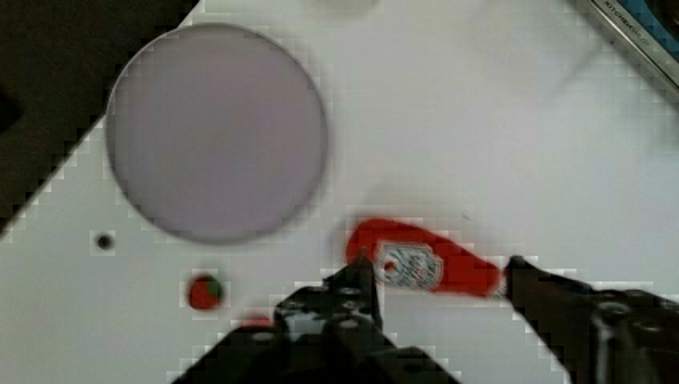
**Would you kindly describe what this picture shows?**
A black gripper is positioned around a red, bottle-like item on a white surface, with a round flat object and a small red and green item nearby.

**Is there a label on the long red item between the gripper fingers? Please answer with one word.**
Yes

**Please identify which of the Ketchup located at (x=425, y=268) and the surface at (x=604, y=332) is nearest the camera. Use a full sentence.**
Of the surface at (x=604, y=332) and the Ketchup located at (x=425, y=268), the one nearer the lens is the surface at (x=604, y=332).

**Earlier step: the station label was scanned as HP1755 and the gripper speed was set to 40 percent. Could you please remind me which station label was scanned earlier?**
The station label scanned earlier was HP1755.

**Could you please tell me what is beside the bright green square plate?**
The plate-like object is actually round and a pale greyish purple, rather than bright green and square.

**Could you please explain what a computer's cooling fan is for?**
A cooling fan moves air through the computer to carry heat away from its components.

